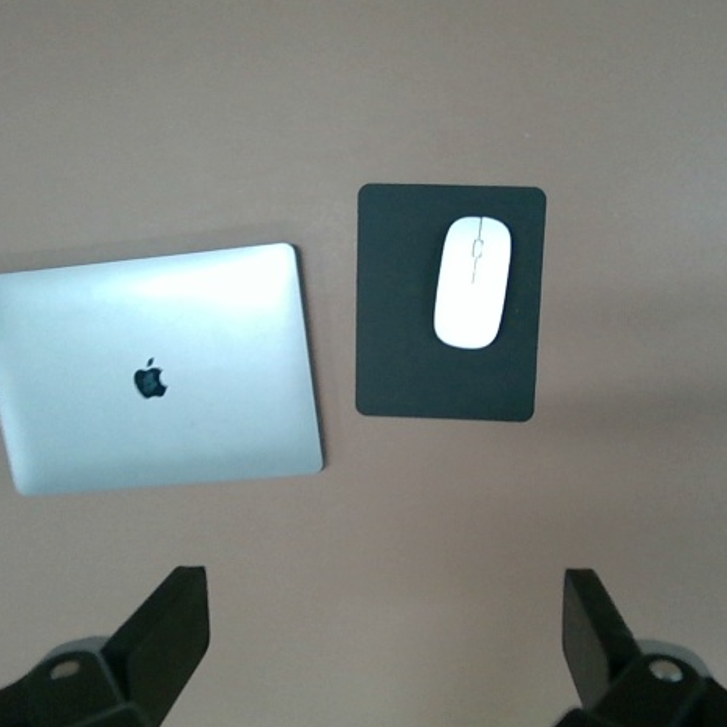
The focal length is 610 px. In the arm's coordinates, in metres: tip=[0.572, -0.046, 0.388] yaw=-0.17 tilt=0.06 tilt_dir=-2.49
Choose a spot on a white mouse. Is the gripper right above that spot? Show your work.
White mouse: pixel (471, 290)
Spot straight below the gripper: (430, 382)
Gap right in the image ≈ 0.037 m
Gap up in the image ≈ 0.082 m
Image right, in the arm's axes = (cos(yaw), sin(yaw)) = (cos(-0.17), sin(-0.17)) = (0.986, -0.169)
Image up, in the arm's axes = (-sin(yaw), cos(yaw)) = (0.169, 0.986)
Move = gap right × image right + gap up × image up = 0.037 × (0.986, -0.169) + 0.082 × (0.169, 0.986) = (0.050, 0.075) m
New position = tip + move = (0.572, -0.046) + (0.050, 0.075) = (0.622, 0.029) m
Length of the move = √(0.050² + 0.075²) = 0.090 m
Lined up (within 0.02 m)? 0.090 ≥ 0.02, so no
